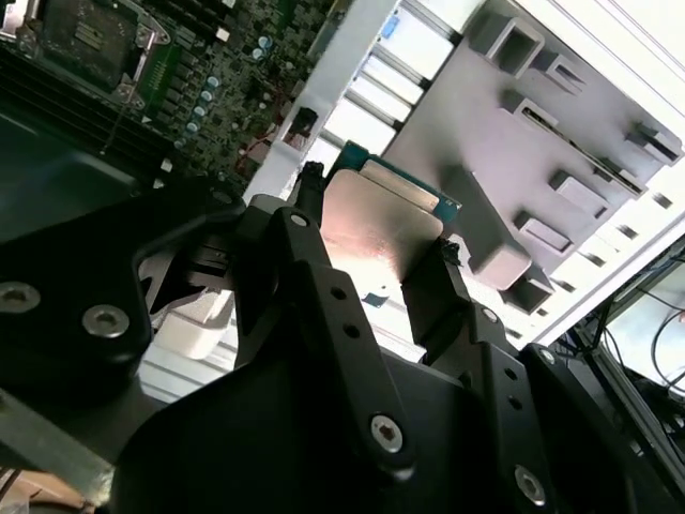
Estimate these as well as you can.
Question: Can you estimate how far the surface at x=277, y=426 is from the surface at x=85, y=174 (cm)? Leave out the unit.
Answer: 35.4

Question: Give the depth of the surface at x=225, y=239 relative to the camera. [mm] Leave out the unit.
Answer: 102

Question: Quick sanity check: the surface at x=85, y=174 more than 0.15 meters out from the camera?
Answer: Yes

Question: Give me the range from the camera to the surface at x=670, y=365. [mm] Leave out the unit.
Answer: 1506

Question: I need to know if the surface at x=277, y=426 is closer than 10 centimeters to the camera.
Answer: Yes

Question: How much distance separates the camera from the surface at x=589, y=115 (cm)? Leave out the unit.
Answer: 35.1

